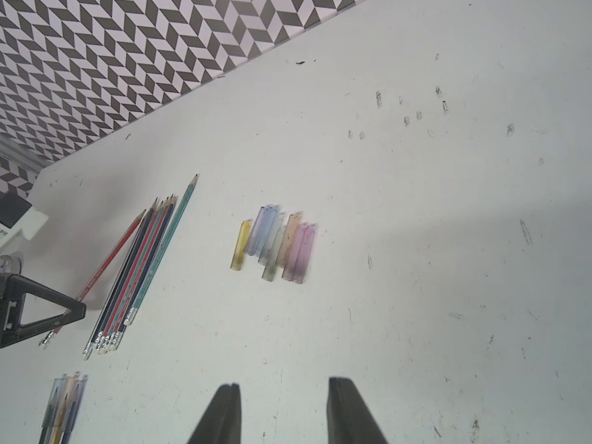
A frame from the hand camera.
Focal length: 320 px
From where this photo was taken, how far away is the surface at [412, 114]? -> 29.4 cm
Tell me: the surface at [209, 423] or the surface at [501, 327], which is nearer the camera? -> the surface at [209, 423]
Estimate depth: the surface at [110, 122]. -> 60.8 cm
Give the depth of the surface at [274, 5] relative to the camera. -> 42.8 cm
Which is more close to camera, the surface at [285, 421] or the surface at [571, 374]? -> the surface at [571, 374]
